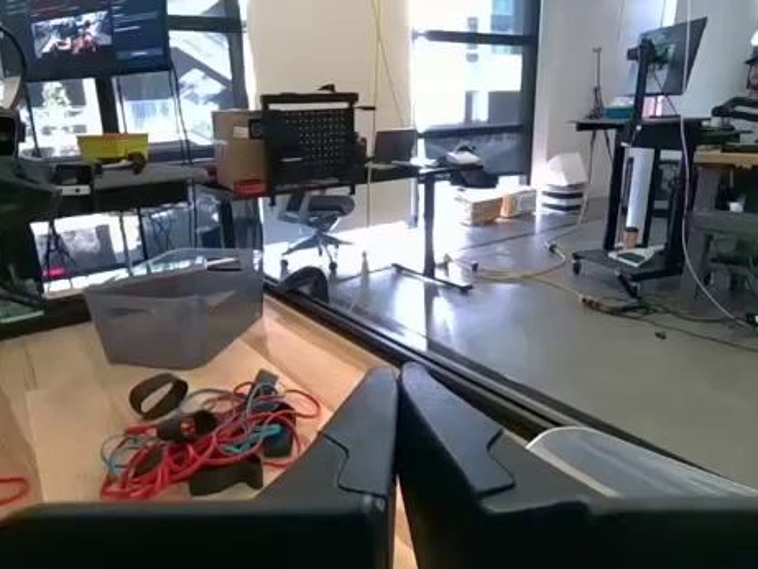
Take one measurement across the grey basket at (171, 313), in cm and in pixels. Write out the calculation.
Physical size ≈ 19.5 cm
Opposite edges: (100, 340), (262, 280)
Size in the image = √((262 − 100)² + (340 − 280)²) = 173 px
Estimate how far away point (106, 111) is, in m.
1.474
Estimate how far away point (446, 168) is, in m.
3.272
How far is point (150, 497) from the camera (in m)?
0.356
